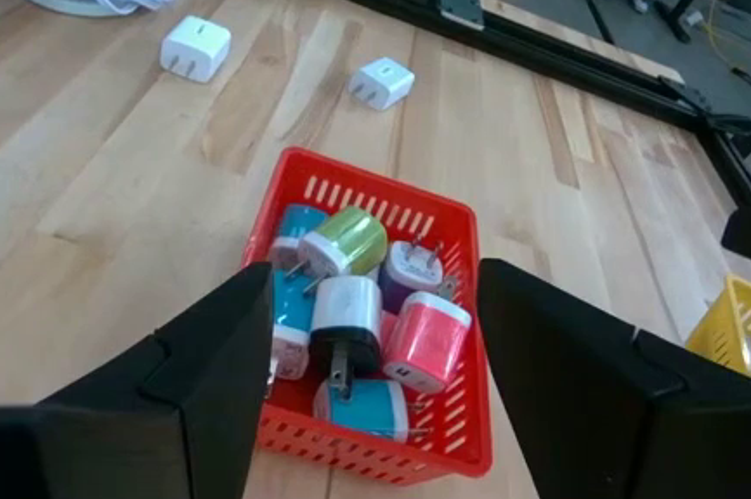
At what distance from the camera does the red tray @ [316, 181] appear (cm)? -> Somewhere near 31.3 centimeters.
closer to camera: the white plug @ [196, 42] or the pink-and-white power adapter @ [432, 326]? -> The pink-and-white power adapter is closer to the camera.
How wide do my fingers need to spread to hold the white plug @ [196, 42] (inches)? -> I'd say 1.7 inches.
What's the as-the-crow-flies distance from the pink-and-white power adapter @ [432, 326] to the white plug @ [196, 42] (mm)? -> That's roughly 280 millimeters.
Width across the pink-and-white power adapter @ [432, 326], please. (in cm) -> I'd estimate 2.9 centimeters.
